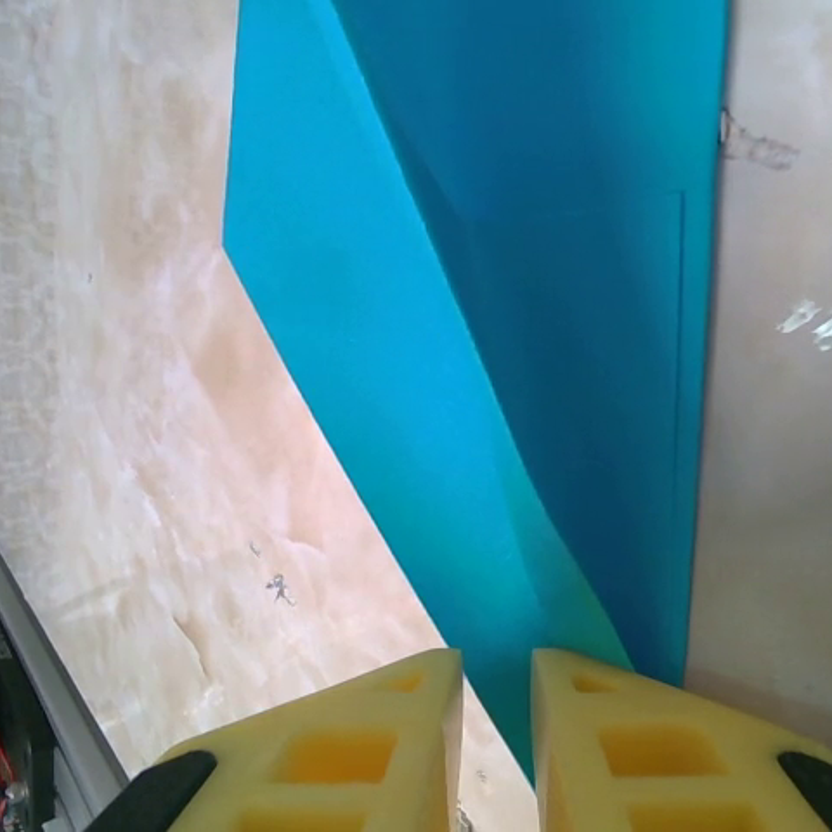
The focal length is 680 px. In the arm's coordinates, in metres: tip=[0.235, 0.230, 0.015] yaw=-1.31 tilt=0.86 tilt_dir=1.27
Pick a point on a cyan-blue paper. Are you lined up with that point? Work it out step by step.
Cyan-blue paper: at (470, 186)
Where the gripper would land if lowered vertically: (521, 672)
Error right in the picture ≈ -0.003 m
Error up in the picture ≈ 0.067 m
Picture right, in the arm's axes = (cos(yaw), sin(yaw)) = (cos(-1.31), sin(-1.31)) = (0.258, -0.966)
Picture up, in the arm's axes = (-sin(yaw), cos(yaw)) = (0.966, 0.258)
Move = error right × picture right + error up × picture up = -0.003 × (0.258, -0.966) + 0.067 × (0.966, 0.258) = (0.064, 0.020) m
New position = tip + move = (0.235, 0.230) + (0.064, 0.020) = (0.299, 0.250) m
Distance to move = √(0.064² + 0.020²) = 0.067 m
Lined up (within 0.02 m)? 0.067 ≥ 0.02, so no
